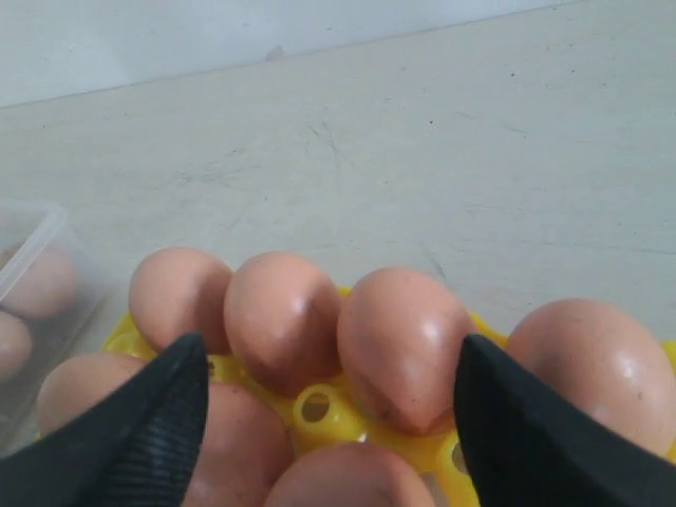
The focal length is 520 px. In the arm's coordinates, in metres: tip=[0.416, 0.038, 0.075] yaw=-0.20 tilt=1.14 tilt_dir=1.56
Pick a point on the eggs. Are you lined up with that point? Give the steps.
Eggs: at (401, 349)
Where the gripper would land if it went straight down: (389, 438)
Offset right in the image ≈ 0.010 m
Offset up in the image ≈ 0.015 m
Image right, in the arm's axes = (cos(yaw), sin(yaw)) = (cos(-0.20), sin(-0.20)) = (0.980, -0.199)
Image up, in the arm's axes = (-sin(yaw), cos(yaw)) = (0.199, 0.980)
Move = offset right × image right + offset up × image up = 0.010 × (0.980, -0.199) + 0.015 × (0.199, 0.980) = (0.013, 0.013) m
New position = tip + move = (0.416, 0.038) + (0.013, 0.013) = (0.429, 0.051) m
Distance to move = √(0.013² + 0.013²) = 0.018 m
Lined up (within 0.02 m)? 0.018 < 0.02, so yes
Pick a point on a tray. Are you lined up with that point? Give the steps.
Tray: at (317, 406)
Where the gripper would land if it went straight down: (389, 438)
Offset right in the image ≈ -0.023 m
Offset up in the image ≈ 0.013 m
Image right, in the arm's axes = (cos(yaw), sin(yaw)) = (cos(-0.20), sin(-0.20)) = (0.980, -0.199)
Image up, in the arm's axes = (-sin(yaw), cos(yaw)) = (0.199, 0.980)
Move = offset right × image right + offset up × image up = -0.023 × (0.980, -0.199) + 0.013 × (0.199, 0.980) = (-0.020, 0.017) m
New position = tip + move = (0.416, 0.038) + (-0.020, 0.017) = (0.396, 0.055) m
Distance to move = √((-0.020)² + 0.017²) = 0.026 m
Lined up (within 0.02 m)? 0.026 ≥ 0.02, so no
